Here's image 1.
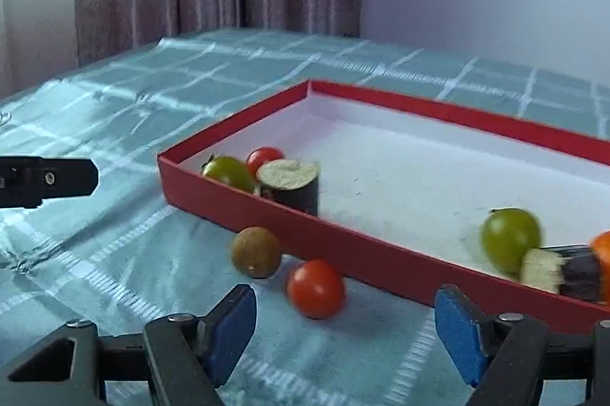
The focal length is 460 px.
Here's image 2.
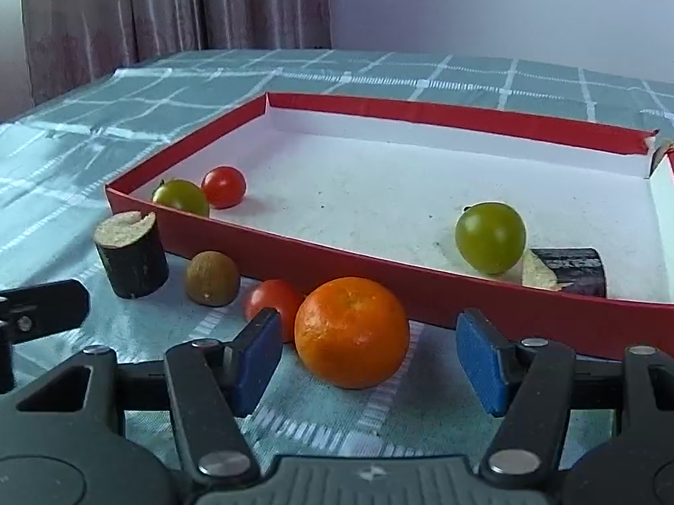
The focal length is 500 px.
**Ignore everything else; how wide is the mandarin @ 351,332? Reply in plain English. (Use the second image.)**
0.043 m

